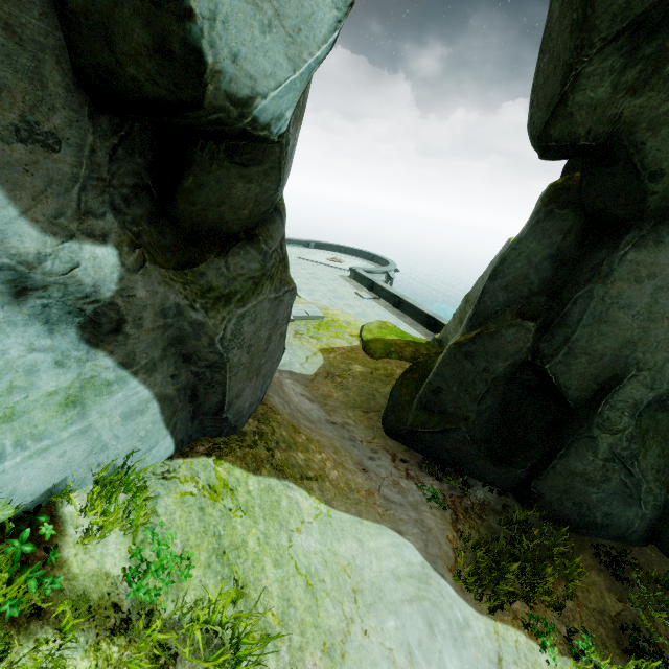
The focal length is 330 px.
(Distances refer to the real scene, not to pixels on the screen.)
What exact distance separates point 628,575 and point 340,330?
1150 cm

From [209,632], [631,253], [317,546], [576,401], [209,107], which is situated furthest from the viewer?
[576,401]

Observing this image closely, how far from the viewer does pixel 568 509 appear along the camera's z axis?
6.80 metres

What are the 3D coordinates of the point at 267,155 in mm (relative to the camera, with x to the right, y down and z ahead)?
(-622, -1654, 3086)

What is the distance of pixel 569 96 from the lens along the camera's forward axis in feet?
15.9

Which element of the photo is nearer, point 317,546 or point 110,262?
point 110,262

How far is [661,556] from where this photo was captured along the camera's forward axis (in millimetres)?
6504

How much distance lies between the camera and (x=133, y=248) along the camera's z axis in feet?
8.57

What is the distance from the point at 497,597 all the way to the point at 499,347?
4.27 m

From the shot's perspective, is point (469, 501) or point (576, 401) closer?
point (576, 401)

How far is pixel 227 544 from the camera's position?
348cm

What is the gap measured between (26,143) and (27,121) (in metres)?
0.11

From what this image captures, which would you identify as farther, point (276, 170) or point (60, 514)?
point (276, 170)

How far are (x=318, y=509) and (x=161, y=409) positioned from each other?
8.85ft

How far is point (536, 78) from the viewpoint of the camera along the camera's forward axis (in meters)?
5.46

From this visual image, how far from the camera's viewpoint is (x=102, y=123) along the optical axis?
2035mm

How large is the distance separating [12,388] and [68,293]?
2.45 ft

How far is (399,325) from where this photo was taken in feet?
63.2

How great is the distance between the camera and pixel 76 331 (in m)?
2.62

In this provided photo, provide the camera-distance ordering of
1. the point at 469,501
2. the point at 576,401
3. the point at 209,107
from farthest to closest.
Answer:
the point at 469,501 > the point at 576,401 > the point at 209,107

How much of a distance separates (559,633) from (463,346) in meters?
5.07

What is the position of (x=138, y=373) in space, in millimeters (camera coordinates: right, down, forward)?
(-1768, 354, 3018)

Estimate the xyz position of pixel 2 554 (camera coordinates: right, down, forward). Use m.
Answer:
(-2.10, 1.39, 2.12)
